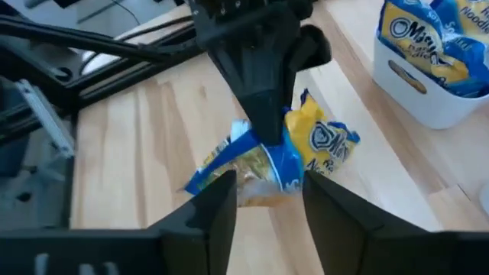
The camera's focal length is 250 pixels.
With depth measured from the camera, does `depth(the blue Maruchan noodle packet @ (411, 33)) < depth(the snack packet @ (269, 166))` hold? no
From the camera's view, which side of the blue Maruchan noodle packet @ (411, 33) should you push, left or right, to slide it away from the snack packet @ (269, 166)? left
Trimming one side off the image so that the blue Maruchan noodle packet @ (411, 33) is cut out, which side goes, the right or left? right
